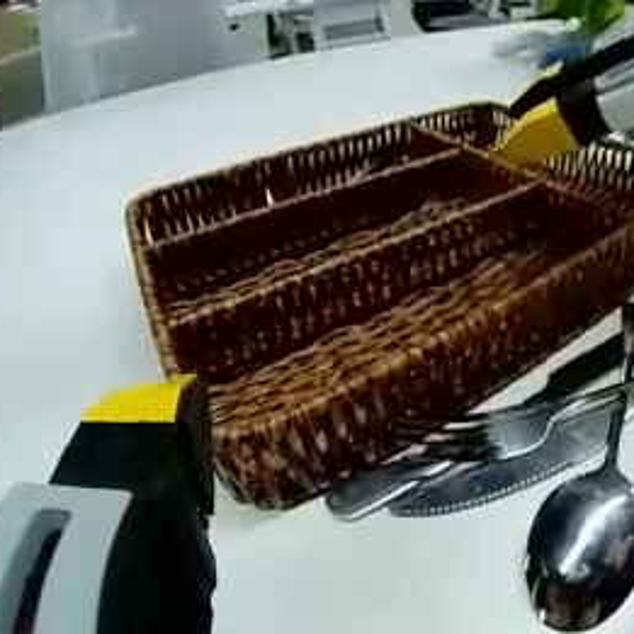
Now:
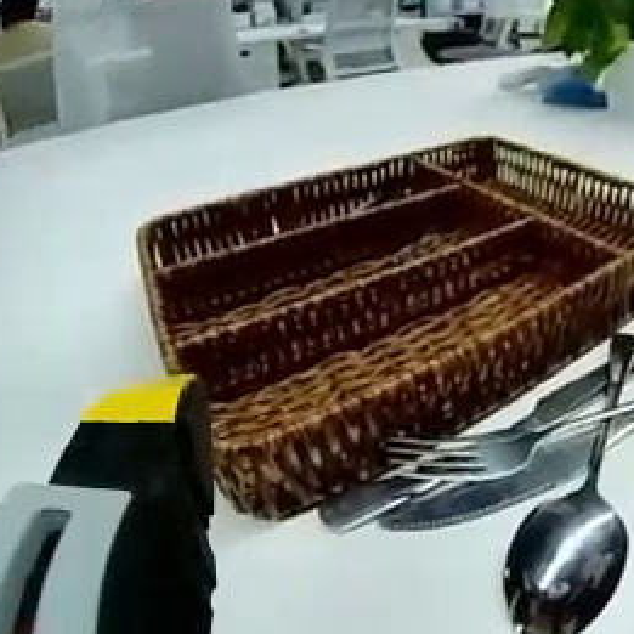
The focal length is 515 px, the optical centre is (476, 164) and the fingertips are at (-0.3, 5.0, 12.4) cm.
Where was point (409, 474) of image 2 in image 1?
[418, 457]
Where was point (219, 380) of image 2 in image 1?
[215, 361]
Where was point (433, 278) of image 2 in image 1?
[436, 246]
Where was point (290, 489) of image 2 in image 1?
[294, 477]
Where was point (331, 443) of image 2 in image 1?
[337, 426]
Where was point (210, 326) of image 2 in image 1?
[204, 304]
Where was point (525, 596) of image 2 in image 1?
[544, 582]
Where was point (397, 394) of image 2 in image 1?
[405, 371]
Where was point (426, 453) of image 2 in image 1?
[435, 433]
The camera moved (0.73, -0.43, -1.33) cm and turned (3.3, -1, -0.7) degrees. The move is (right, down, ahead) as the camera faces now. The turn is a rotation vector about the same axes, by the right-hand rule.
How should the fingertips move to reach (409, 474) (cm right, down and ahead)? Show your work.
In image 1: (418, 457)
Lens distortion: too large to triangulate
Depth ≈ 19.8 cm
Right of the camera ≈ -3.0 cm
Down from the camera ≈ 13.8 cm
From the fingertips = (right, down, depth) − fingertips = (-3.0, 13.8, 19.8) − (-0.3, 5.0, 12.4) = (-2.7, 8.8, 7.4) cm
Is that point where the fingertips would close? no
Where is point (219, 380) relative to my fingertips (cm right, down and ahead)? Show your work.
In image 1: (215, 361)
Lens distortion: too large to triangulate
Depth ≈ 22.6 cm
Right of the camera ≈ -13.4 cm
Down from the camera ≈ 11.2 cm
From the fingertips = (right, down, depth) − fingertips = (-13.4, 11.2, 22.6) − (-0.3, 5.0, 12.4) = (-13.1, 6.2, 10.2) cm
Is that point where the fingertips would close? no
